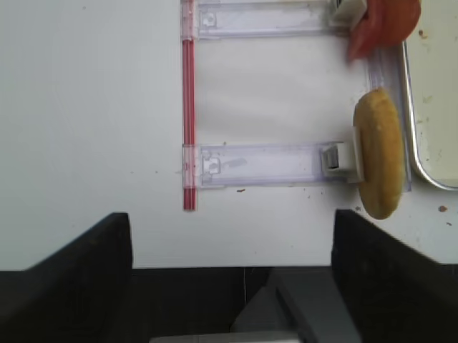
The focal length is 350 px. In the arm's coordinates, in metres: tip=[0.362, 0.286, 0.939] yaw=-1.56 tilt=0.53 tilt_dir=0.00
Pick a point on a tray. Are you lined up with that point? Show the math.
Tray: at (429, 107)
Going straight down, the gripper lands at: (227, 220)
Gap right in the image ≈ 0.177 m
Gap up in the image ≈ 0.097 m
Image right, in the arm's axes = (cos(yaw), sin(yaw)) = (cos(-1.56), sin(-1.56)) = (0.011, -1.000)
Image up, in the arm's axes = (-sin(yaw), cos(yaw)) = (1.000, 0.011)
Move = gap right * image right + gap up * image up = 0.177 * (0.011, -1.000) + 0.097 * (1.000, 0.011) = (0.099, -0.176) m
New position = tip + move = (0.362, 0.286) + (0.099, -0.176) = (0.461, 0.110) m
Distance to move = sqrt(0.099^2 + (-0.176)^2) = 0.202 m
Lined up (within 0.02 m)? 0.202 >= 0.02, so no
